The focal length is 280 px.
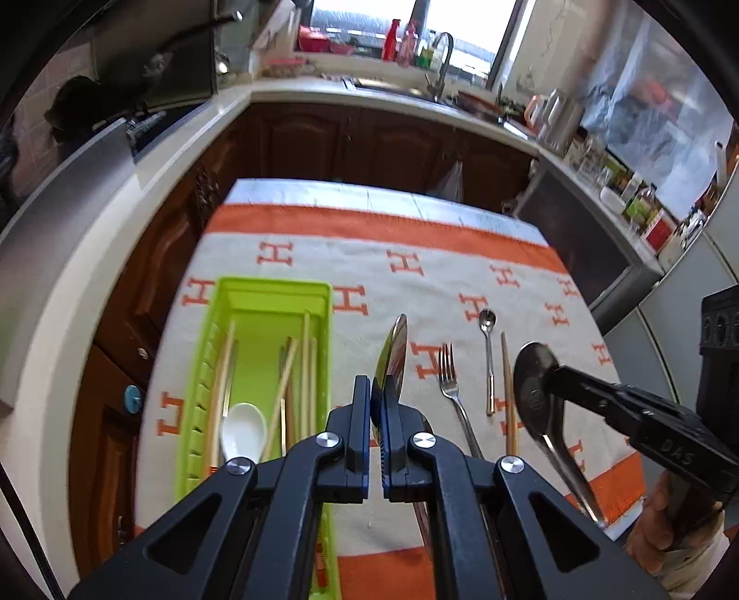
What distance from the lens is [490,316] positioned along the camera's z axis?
0.348 m

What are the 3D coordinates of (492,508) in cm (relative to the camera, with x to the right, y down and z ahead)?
(3.6, 5.7, 6.2)

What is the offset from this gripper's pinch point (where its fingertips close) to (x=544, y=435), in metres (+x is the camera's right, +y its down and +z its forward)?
(0.116, 0.045, 0.017)

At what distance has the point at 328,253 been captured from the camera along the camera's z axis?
36.9cm

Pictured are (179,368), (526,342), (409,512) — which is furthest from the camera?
(526,342)

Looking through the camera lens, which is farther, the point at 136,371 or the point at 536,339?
the point at 536,339

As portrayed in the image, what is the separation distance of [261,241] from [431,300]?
0.239m

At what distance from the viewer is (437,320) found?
0.338 meters

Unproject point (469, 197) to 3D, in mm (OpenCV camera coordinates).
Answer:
(421, -480, 1054)

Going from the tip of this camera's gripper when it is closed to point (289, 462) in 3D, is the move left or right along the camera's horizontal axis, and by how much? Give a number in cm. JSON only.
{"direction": "left", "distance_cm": 2.2}

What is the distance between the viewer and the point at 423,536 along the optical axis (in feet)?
0.610

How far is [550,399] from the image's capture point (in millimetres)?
148

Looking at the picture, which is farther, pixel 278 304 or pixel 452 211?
pixel 452 211

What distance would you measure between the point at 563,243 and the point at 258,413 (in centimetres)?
104.9

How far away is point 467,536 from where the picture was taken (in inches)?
1.78

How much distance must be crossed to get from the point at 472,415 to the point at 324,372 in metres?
0.162

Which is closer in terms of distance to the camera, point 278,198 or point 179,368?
point 179,368

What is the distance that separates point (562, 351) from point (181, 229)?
2.186 ft

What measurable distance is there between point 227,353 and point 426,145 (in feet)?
3.061

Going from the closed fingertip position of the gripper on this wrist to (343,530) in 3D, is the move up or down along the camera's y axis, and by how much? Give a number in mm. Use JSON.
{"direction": "down", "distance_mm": 146}

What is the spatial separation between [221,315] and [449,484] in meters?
0.264

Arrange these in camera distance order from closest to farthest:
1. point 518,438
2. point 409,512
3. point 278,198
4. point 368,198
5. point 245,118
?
1. point 409,512
2. point 518,438
3. point 278,198
4. point 368,198
5. point 245,118

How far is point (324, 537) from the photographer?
0.512 ft

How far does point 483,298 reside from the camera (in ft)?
1.243

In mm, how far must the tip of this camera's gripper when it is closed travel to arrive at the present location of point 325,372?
103

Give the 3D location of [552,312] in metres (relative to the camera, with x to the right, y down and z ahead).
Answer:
(0.306, -0.002, 0.400)

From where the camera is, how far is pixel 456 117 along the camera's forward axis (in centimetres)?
76.0
